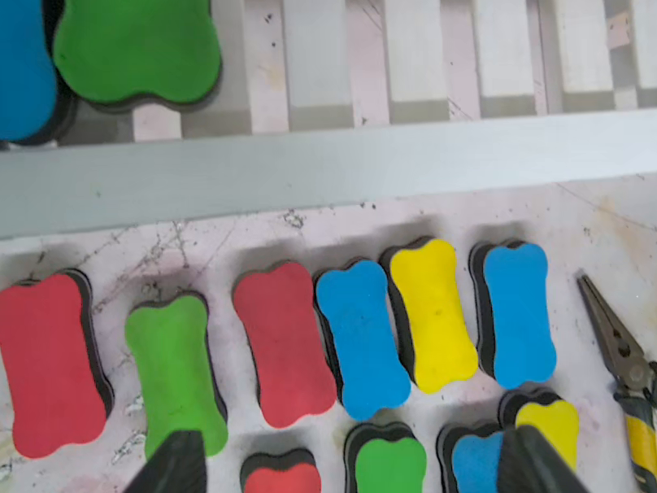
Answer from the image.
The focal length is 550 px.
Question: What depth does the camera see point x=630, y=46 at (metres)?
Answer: 0.178 m

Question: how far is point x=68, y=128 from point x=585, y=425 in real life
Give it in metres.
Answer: 0.322 m

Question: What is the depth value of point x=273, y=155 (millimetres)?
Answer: 147 mm

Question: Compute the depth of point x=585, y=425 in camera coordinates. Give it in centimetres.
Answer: 34.0 cm

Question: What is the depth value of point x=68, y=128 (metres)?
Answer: 0.142 m

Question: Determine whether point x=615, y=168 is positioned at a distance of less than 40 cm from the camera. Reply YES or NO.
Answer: YES

